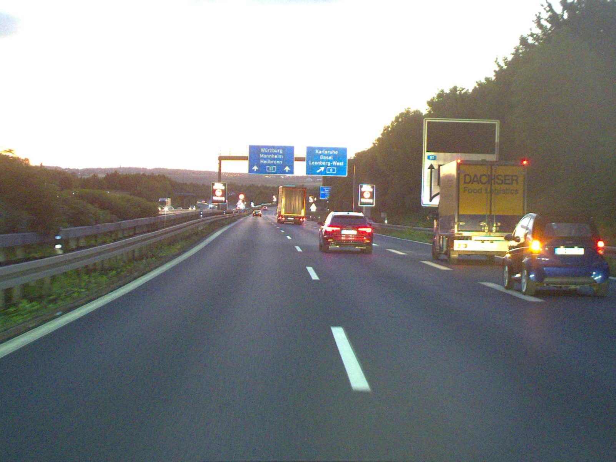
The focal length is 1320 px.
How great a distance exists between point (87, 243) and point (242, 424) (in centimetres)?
1738

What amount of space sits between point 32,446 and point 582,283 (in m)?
15.9

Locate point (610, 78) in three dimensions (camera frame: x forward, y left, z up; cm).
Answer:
(6425, -1467, 736)

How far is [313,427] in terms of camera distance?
373 inches

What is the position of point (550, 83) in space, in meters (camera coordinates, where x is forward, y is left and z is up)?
(62.90, -11.55, 6.98)

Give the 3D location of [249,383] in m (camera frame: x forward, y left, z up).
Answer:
(11.78, 0.53, -1.35)

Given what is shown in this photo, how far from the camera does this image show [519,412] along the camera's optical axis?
1020 cm

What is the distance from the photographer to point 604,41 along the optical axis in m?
72.4

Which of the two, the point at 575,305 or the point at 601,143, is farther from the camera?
the point at 601,143

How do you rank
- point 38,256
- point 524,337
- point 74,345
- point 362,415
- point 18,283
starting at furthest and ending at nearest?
1. point 38,256
2. point 18,283
3. point 524,337
4. point 74,345
5. point 362,415

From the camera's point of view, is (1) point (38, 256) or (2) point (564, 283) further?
(2) point (564, 283)

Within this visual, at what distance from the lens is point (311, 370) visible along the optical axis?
1308cm

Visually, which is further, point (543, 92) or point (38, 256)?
point (543, 92)

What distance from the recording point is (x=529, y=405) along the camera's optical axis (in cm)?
1072

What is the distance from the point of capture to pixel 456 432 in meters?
9.28

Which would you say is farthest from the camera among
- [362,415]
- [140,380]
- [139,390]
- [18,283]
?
[18,283]

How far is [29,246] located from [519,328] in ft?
24.5

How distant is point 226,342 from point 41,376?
351 cm

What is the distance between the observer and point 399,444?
28.7ft

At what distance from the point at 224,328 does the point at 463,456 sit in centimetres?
902

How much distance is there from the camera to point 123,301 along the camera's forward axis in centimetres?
2204

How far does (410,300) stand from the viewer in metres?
23.1

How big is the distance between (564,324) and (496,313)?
72.5 inches
